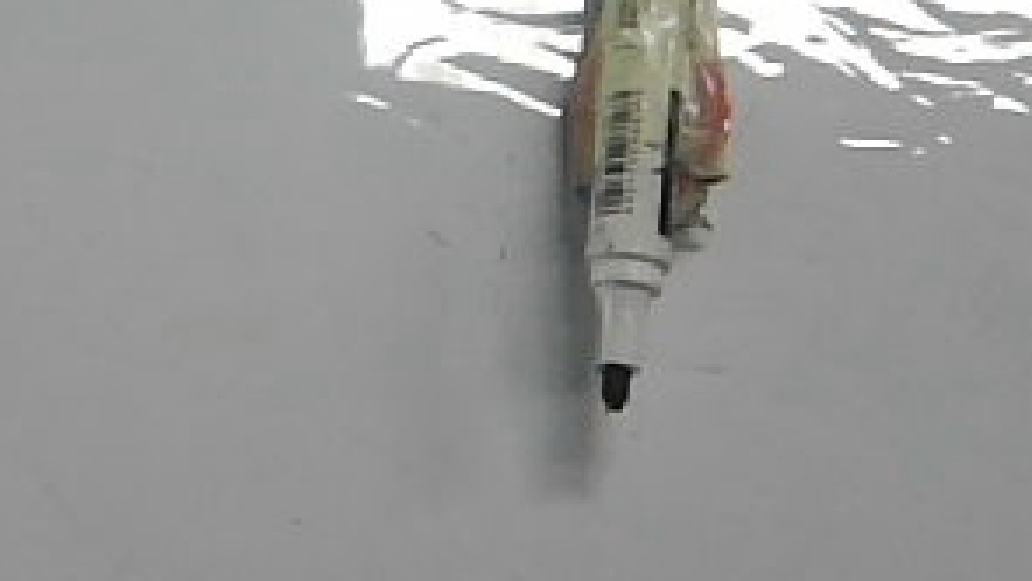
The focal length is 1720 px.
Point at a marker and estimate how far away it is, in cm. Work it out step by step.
Pixel: (648, 85)
Endpoints: (585, 63), (718, 63)
Size in pixels = 718 − 585 = 133 px
Physical size ≈ 2.5 cm
Distance = focal length × physical size ÷ size in pixels = 1720 × 2.5 ÷ 133 = 32.3 cm
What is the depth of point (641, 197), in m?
0.30
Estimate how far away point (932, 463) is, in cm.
31.0
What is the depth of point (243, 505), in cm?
30.6
